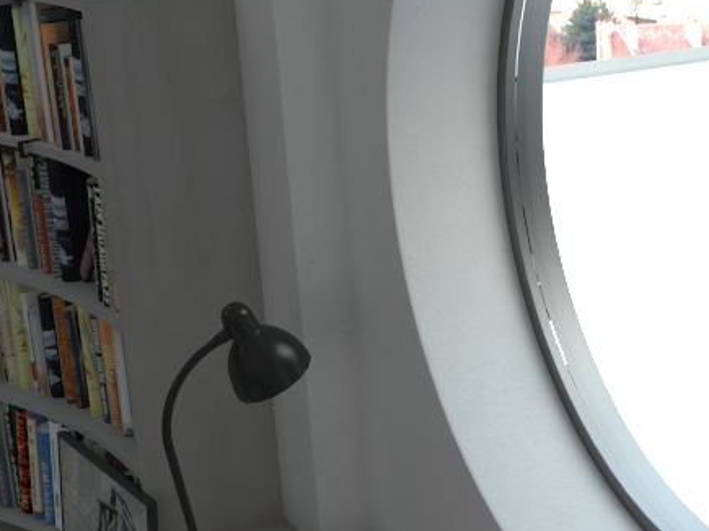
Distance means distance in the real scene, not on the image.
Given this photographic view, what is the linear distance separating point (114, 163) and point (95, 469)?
879 mm

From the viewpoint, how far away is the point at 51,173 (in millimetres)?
3824

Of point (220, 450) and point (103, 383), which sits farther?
point (103, 383)

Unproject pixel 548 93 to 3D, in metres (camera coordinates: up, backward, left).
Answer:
(2.38, -19.77, -2.67)

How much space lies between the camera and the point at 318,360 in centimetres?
342

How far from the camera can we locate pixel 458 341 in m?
3.09

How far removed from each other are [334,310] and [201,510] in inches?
26.7

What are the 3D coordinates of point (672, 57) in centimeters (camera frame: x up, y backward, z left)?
(294, -2001, -448)

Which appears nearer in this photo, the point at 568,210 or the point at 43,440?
the point at 43,440

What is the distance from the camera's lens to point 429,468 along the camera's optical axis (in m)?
3.15

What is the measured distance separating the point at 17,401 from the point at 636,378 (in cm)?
1555

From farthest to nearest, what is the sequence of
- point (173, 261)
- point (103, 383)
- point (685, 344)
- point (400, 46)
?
1. point (685, 344)
2. point (103, 383)
3. point (173, 261)
4. point (400, 46)

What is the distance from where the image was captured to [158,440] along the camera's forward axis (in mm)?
3607

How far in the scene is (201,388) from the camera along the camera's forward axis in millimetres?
3619

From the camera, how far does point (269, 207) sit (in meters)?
3.45

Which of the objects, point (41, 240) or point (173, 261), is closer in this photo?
point (173, 261)

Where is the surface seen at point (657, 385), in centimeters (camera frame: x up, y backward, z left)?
(-160, -1895, -402)

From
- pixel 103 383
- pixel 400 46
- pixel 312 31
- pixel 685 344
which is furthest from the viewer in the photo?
pixel 685 344

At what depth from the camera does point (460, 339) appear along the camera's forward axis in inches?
122

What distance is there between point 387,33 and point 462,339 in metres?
0.67

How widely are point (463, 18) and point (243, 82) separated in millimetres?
690

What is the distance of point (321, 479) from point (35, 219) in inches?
44.5

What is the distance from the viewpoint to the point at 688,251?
20.1 meters
